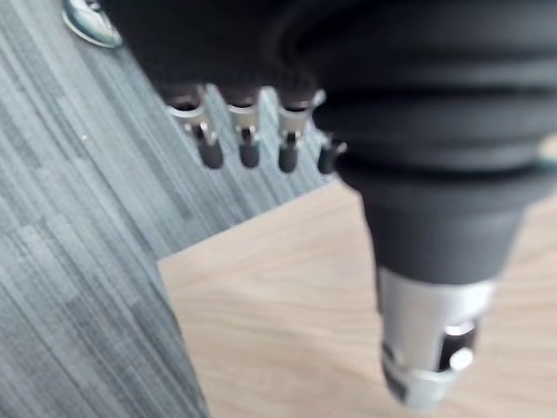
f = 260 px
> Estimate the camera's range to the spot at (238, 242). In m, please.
Roughly 0.308m from the viewpoint.
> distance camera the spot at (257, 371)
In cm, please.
Approximately 35.1cm.
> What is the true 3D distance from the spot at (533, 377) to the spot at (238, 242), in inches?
About 10.2in, straight-line.
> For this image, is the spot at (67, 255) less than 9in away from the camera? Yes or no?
no
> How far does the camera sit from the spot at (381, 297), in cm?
It's about 6.7cm away.
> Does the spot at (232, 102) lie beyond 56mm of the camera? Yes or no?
yes
